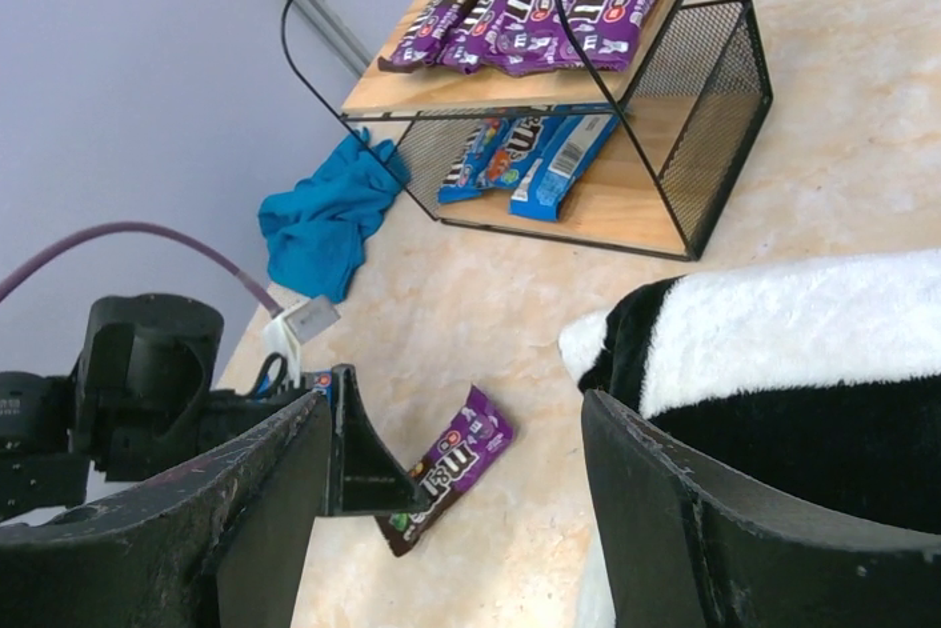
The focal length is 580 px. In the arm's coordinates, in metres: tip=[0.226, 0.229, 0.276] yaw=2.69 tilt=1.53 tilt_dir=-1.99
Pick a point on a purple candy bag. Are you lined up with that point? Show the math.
Purple candy bag: at (476, 439)
Going straight down, the gripper lands at: (718, 595)
Error right in the picture ≈ -0.147 m
Error up in the picture ≈ 0.127 m
Picture right, in the arm's axes = (cos(yaw), sin(yaw)) = (cos(2.69), sin(2.69)) = (-0.900, 0.436)
Picture up, in the arm's axes = (-sin(yaw), cos(yaw)) = (-0.436, -0.900)
Move = error right * picture right + error up * picture up = -0.147 * (-0.900, 0.436) + 0.127 * (-0.436, -0.900) = (0.077, -0.178) m
Goal = tip + move = (0.226, 0.229) + (0.077, -0.178) = (0.303, 0.051) m
Length of the move = sqrt(0.077^2 + (-0.178)^2) = 0.194 m
Lined up (within 0.02 m)? 0.194 >= 0.02, so no
